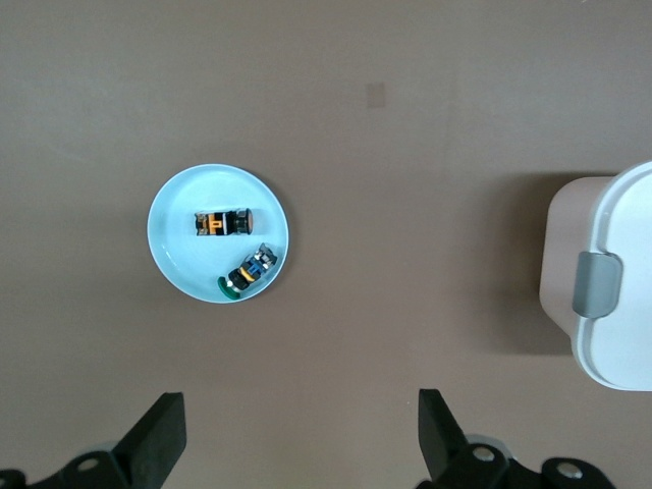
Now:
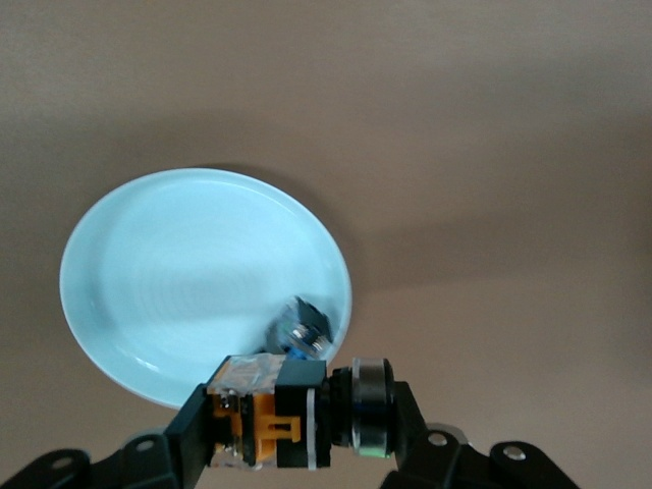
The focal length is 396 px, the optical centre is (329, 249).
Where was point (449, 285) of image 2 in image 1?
[349, 254]
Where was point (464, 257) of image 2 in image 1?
[357, 238]
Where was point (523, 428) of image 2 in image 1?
[398, 368]
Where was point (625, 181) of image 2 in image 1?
[448, 209]
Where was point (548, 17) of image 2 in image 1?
[398, 121]
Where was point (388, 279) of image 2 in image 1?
[314, 244]
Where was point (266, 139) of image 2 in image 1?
[260, 159]
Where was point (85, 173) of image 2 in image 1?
[174, 163]
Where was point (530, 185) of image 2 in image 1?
[394, 202]
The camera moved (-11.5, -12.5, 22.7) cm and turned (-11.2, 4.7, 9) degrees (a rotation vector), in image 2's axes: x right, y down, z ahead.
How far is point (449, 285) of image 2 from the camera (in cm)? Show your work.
In image 1: (349, 254)
Lens distortion: small
With the camera's turn undone = (349, 254) rotated by (11.2, -4.7, -9) degrees = (311, 175)
Parallax in x = 311 - 449 = -138 px
Pixels from centre = 311 - 329 = -18 px
Depth = (focal length · move right - pixels from centre · move ahead) / parallax = (396 · (-11.5) - (-18) · 22.7) / (-138) = (-4554 - (-408.6)) / (-138) = -4145.4 / (-138) = 30.0 cm
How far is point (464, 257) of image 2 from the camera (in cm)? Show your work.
In image 1: (357, 238)
Lens distortion: small
With the camera's turn undone = (357, 238) rotated by (11.2, -4.7, -9) degrees = (316, 158)
Parallax in x = 316 - 464 = -148 px
Pixels from centre = 316 - 329 = -13 px
Depth = (focal length · move right - pixels from centre · move ahead) / parallax = (396 · (-11.5) - (-13) · 22.7) / (-148) = (-4554 - (-295.1)) / (-148) = -4258.9 / (-148) = 28.8 cm
